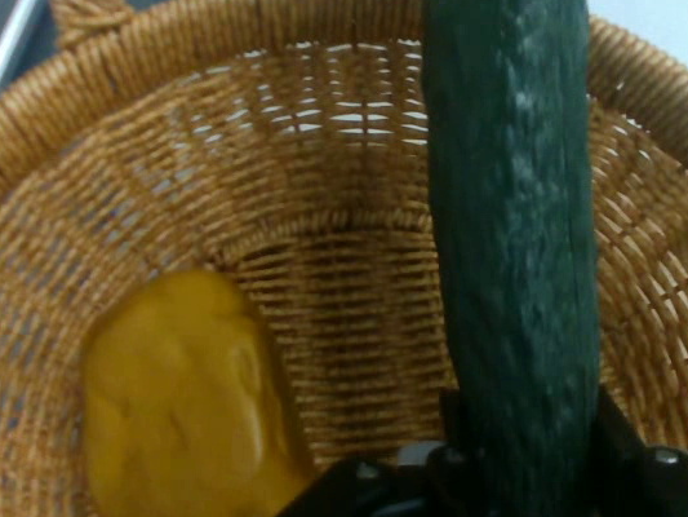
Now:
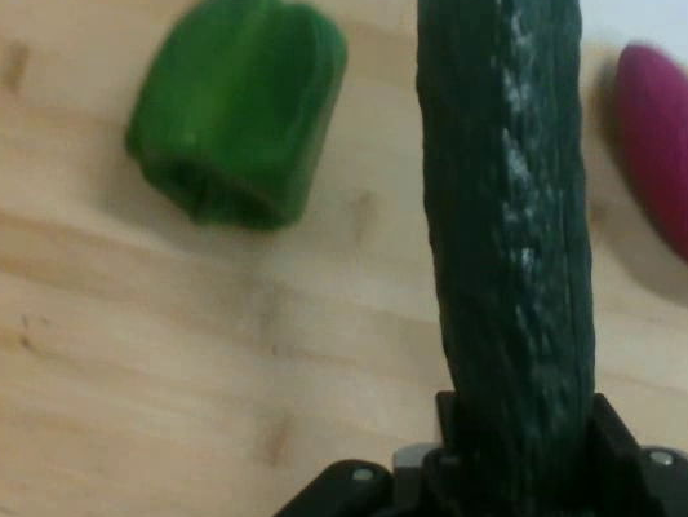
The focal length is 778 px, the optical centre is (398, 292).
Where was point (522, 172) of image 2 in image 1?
moved
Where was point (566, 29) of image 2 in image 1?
moved
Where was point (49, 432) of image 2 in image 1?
out of view
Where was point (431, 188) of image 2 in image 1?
moved
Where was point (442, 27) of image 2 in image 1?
moved
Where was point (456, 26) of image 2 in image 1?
moved
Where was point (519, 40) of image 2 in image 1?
moved
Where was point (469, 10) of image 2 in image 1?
moved
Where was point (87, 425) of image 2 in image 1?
out of view
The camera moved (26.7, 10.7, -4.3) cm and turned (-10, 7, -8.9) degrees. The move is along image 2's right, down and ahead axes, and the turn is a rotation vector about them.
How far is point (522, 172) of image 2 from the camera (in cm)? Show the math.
In image 1: it moved, so can't triangulate
Depth ≈ 14.1 cm
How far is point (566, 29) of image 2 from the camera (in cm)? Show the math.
In image 1: it moved, so can't triangulate
Depth ≈ 14.4 cm
